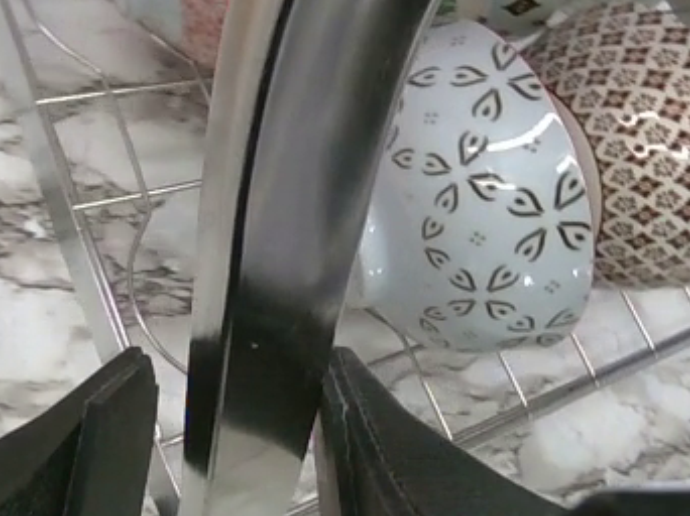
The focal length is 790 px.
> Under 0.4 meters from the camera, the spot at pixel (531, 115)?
yes
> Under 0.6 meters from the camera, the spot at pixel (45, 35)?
yes
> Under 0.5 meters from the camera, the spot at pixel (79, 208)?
yes
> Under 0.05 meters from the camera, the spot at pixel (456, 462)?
no
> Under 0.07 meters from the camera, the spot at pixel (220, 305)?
no
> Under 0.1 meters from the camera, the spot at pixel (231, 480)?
no
